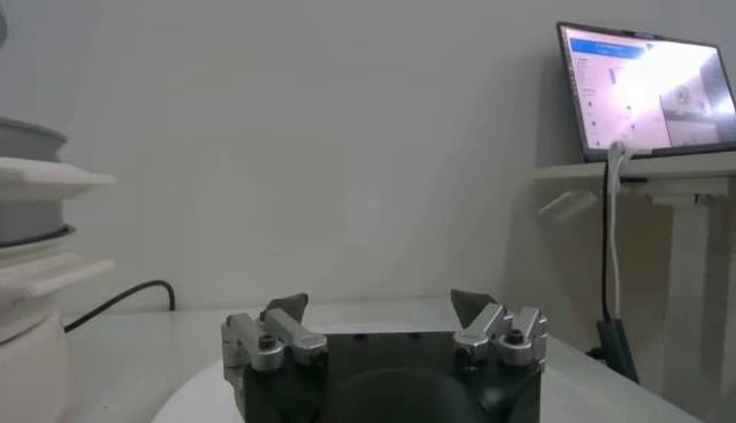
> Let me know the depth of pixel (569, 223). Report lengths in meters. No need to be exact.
0.69 meters
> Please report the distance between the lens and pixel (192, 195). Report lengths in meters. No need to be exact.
0.56 meters
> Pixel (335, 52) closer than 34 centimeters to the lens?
No
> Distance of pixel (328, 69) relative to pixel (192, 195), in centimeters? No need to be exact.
28 centimeters
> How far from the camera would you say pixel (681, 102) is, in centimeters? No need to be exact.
66 centimeters
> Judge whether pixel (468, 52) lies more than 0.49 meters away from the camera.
Yes
